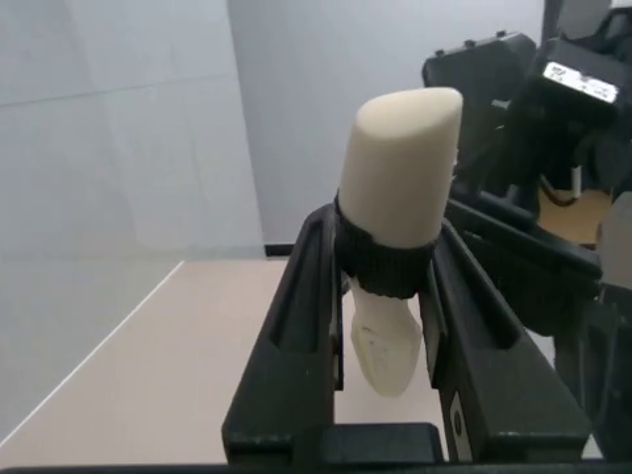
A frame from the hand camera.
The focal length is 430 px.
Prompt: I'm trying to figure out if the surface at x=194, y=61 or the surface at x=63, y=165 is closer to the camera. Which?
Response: surface at x=63, y=165

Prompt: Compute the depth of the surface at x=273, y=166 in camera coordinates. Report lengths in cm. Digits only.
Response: 189.0

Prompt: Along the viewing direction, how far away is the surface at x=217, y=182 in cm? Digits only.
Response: 125.9

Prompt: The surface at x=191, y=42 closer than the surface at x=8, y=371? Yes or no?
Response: no

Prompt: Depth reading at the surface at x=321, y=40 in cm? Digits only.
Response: 168.1

